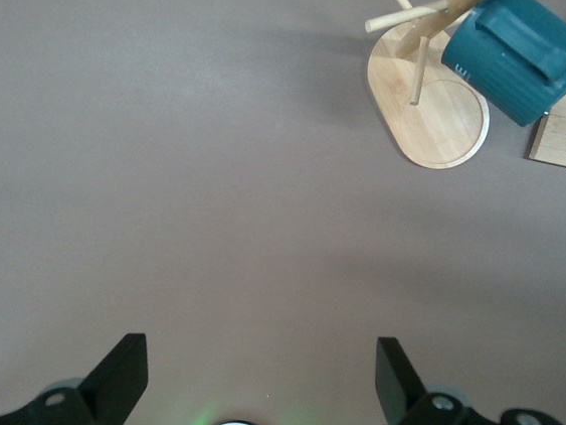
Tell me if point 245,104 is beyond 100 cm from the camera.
no
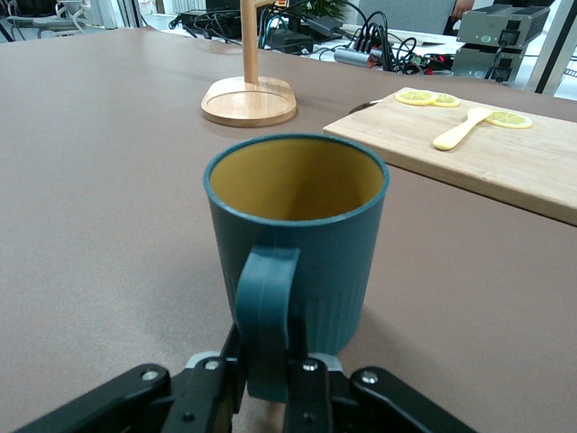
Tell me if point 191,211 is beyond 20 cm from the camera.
yes
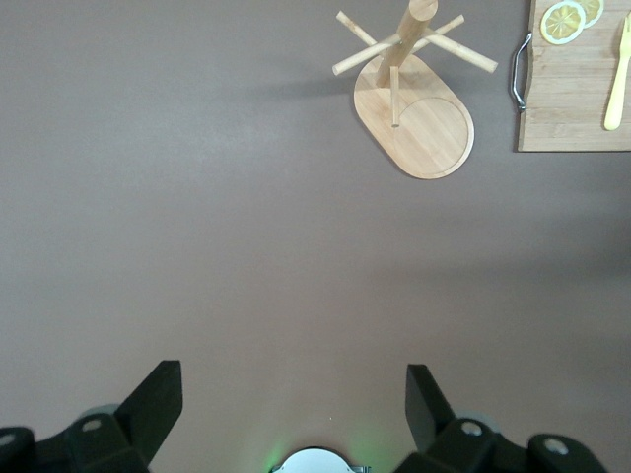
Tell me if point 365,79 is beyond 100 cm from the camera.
no
